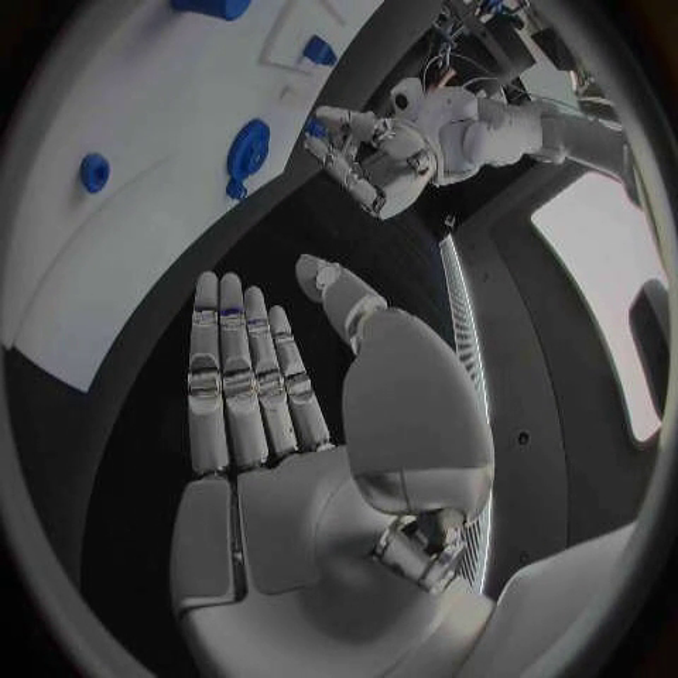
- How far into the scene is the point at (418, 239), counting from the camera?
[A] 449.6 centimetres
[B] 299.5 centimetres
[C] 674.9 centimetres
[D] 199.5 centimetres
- [D] 199.5 centimetres
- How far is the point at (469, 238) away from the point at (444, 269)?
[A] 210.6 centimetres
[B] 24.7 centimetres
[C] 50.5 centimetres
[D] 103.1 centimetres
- [C] 50.5 centimetres
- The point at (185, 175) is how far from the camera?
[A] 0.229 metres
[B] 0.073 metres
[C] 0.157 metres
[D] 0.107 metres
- [D] 0.107 metres
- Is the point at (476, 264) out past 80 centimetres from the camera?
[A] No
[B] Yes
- [B] Yes
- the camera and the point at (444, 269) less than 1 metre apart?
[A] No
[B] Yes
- [A] No
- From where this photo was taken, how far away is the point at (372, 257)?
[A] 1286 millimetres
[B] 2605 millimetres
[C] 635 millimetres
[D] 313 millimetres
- [A] 1286 millimetres
